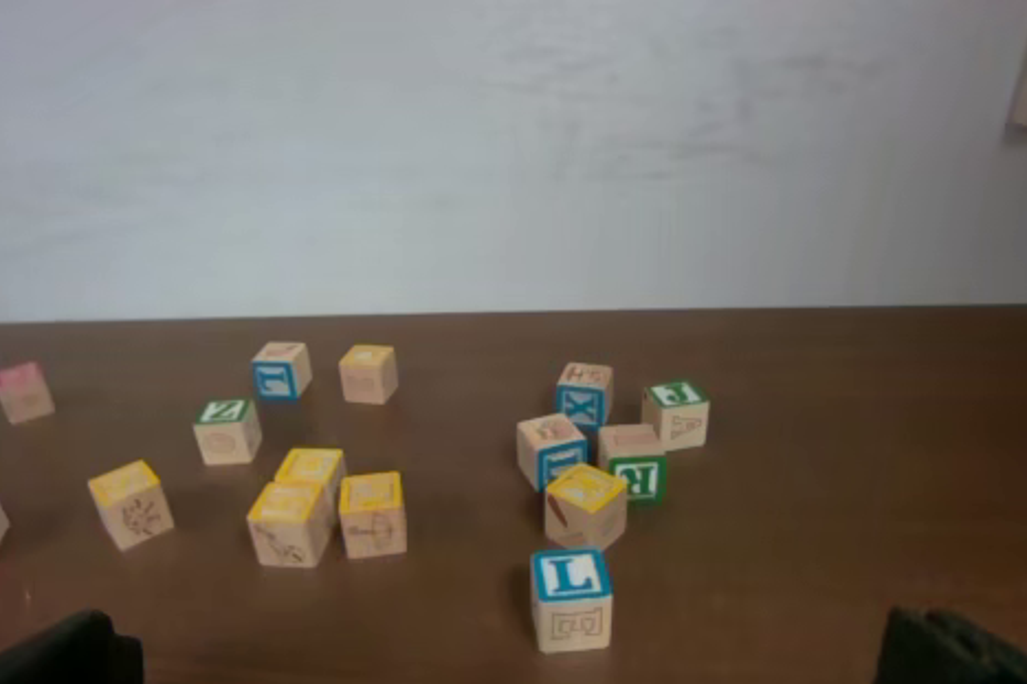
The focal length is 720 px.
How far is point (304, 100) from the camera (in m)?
0.569
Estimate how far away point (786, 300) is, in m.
0.615
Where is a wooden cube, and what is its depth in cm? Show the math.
Position in the image: (128, 491)
Edges: (117, 469), (146, 538)
Size in the image = √((146 - 117)² + (538 - 469)²) = 75 px
Physical size ≈ 4.1 cm
Distance = focal length · physical size / size in the image = 720 · 4.1 / 75 = 39.4 cm
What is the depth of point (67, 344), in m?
0.635
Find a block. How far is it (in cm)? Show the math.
Position in the image: (572, 592)
Edges: (568, 551), (575, 650)
Size in the image = √((575 - 568)² + (650 - 551)²) = 99 px
Physical size ≈ 4.2 cm
Distance = focal length · physical size / size in the image = 720 · 4.2 / 99 = 30.5 cm
